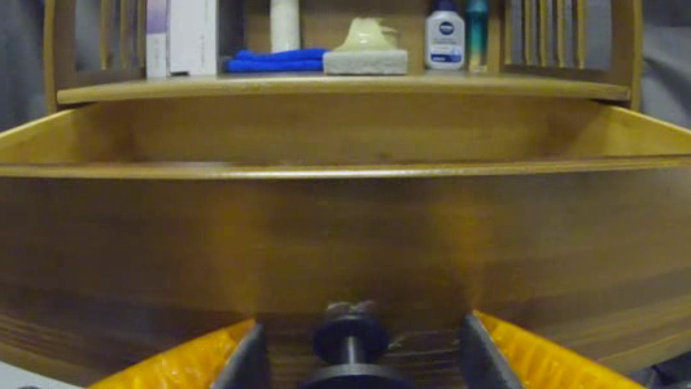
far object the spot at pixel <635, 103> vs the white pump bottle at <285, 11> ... The white pump bottle at <285, 11>
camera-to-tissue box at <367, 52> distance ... 326 millimetres
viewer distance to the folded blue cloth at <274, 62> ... 491 millimetres
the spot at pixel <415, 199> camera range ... 125 millimetres
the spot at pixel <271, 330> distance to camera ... 143 millimetres
